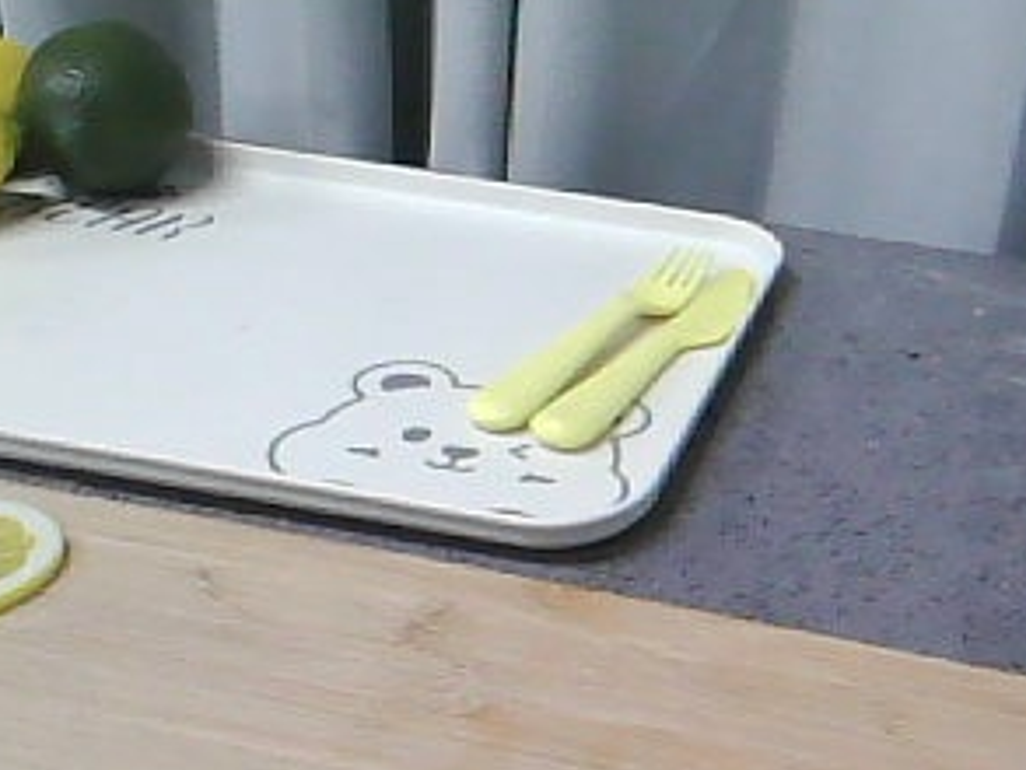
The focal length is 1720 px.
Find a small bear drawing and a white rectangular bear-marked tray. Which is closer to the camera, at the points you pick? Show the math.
Small bear drawing: at (400, 435), depth ~ 55.8 cm
White rectangular bear-marked tray: at (274, 330), depth ~ 61.9 cm
Comparison: 55.8 < 61.9
Closer: small bear drawing
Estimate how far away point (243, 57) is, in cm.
80.4
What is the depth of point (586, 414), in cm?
57.0
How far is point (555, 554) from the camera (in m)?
0.506
